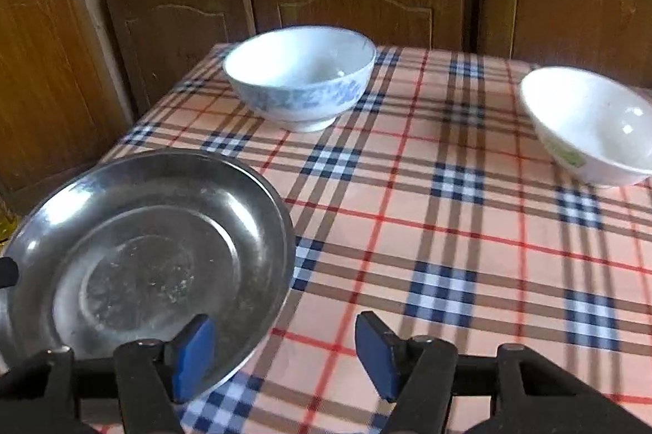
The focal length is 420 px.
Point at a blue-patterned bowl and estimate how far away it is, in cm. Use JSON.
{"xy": [300, 74], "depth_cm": 38.5}
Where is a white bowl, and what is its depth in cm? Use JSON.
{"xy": [602, 127], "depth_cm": 29.2}
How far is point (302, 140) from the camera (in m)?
0.358
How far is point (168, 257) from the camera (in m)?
0.281
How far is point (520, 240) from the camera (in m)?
0.250
